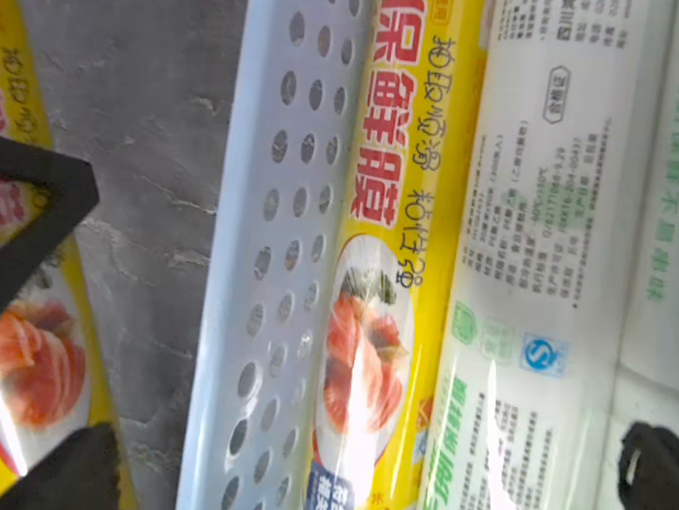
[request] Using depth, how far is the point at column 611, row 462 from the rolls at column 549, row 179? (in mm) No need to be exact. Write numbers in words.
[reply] Sixty-nine millimetres
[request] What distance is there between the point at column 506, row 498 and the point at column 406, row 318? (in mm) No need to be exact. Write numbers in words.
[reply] Forty-nine millimetres
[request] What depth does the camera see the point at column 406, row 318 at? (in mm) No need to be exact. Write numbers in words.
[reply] One hundred sixty-eight millimetres
